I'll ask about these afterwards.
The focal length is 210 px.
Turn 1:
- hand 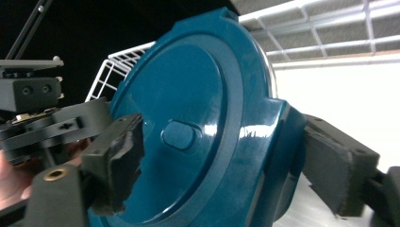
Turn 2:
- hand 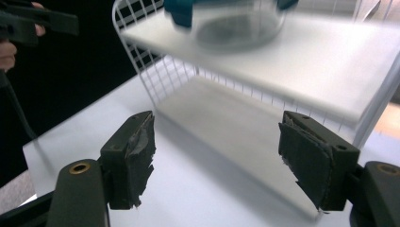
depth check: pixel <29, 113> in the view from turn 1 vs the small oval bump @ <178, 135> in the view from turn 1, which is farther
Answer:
pixel <29, 113> in the view from turn 1
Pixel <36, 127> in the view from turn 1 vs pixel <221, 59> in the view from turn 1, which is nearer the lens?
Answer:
pixel <221, 59> in the view from turn 1
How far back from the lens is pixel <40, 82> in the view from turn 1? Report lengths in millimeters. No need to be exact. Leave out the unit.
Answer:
204
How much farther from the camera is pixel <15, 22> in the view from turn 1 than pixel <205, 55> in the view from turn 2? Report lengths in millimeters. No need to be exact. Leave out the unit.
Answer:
562
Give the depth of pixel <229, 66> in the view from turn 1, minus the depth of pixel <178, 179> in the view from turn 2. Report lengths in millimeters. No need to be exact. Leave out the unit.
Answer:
-289
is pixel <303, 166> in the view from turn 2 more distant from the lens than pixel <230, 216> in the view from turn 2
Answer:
no
